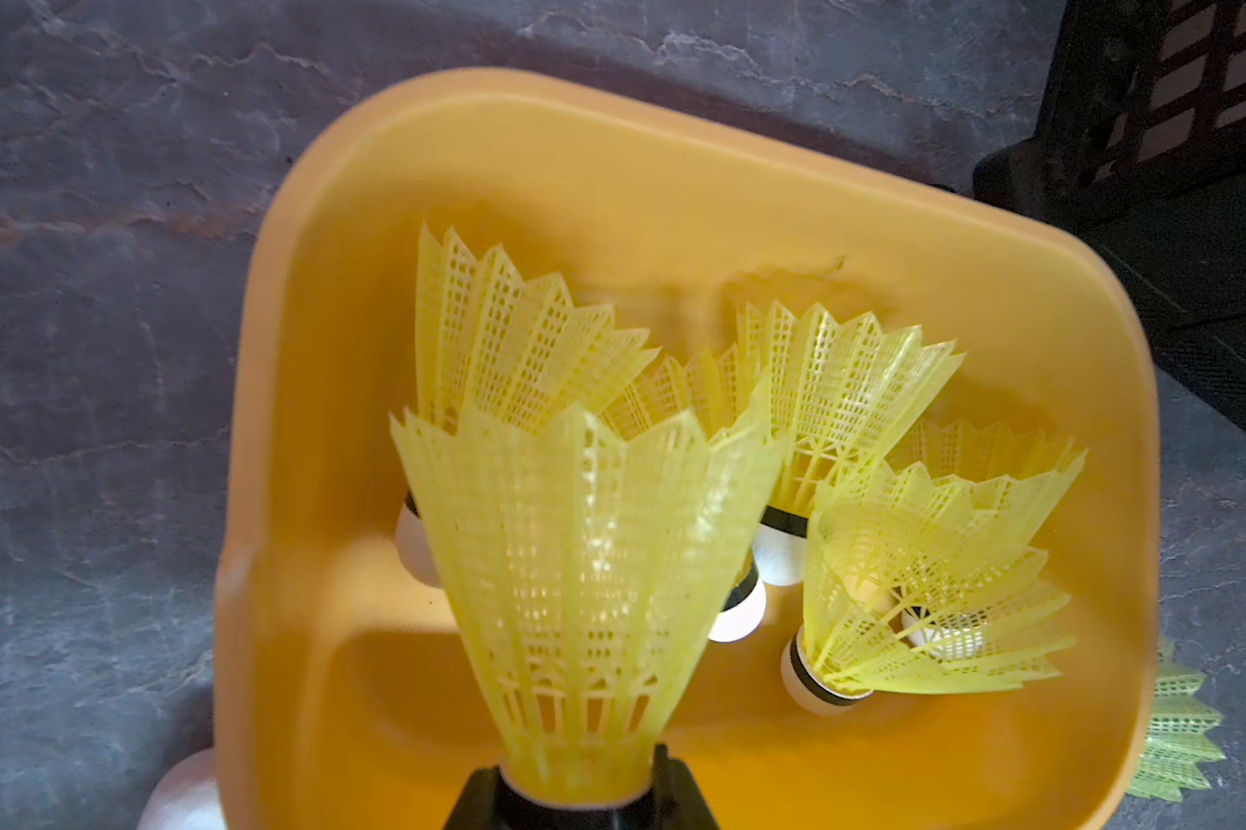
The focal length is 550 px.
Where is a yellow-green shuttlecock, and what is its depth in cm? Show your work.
Location: (1178, 747)
Opposite edges: (1170, 800), (1198, 671)
Size in the image = sqrt((1198 - 1170)**2 + (800 - 671)**2) = 132 px
Actual size ~ 4.6 cm
Distance from the camera = focal length * actual size / size in the image = 550 * 4.6 / 132 = 19.2 cm
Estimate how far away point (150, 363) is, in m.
0.141
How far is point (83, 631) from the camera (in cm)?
13.5
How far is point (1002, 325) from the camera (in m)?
0.181
